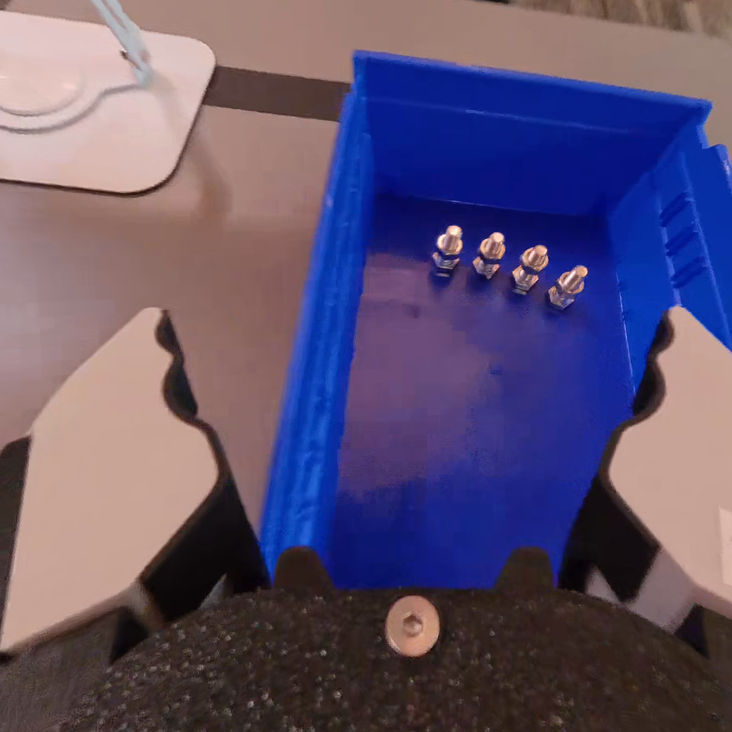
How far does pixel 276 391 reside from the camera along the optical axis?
281mm

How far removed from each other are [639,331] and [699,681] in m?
0.275

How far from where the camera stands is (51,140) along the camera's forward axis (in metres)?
0.337

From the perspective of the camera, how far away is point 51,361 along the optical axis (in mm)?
288

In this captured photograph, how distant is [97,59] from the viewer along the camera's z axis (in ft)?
1.184

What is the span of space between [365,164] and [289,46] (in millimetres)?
202

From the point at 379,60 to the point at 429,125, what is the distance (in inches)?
1.98

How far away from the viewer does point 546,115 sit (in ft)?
0.808

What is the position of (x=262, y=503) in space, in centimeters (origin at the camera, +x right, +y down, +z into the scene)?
(-5.3, 7.2, 26.0)

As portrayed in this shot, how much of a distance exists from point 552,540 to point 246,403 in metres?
0.191

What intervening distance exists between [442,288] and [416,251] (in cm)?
3.4

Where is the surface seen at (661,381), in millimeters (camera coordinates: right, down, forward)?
(60, 3, 85)

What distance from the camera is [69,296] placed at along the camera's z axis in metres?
0.301

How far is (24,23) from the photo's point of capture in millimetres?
375

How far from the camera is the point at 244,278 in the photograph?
305 millimetres

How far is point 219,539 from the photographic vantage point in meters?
0.076

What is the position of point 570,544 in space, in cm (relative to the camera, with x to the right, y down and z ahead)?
(11.3, 9.5, 24.3)
